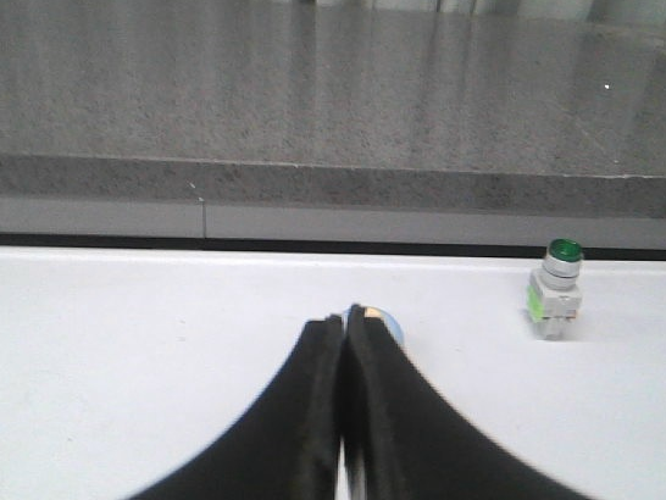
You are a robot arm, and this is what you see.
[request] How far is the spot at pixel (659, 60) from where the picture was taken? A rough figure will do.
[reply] 0.86 m
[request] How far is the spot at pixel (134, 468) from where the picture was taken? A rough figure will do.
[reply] 0.37 m
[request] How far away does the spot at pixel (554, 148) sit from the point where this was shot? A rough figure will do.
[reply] 0.56 m
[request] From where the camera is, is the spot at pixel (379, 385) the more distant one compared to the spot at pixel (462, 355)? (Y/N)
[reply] N
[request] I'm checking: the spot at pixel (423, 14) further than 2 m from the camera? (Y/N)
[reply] N
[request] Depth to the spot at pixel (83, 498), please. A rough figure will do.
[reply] 0.35 m
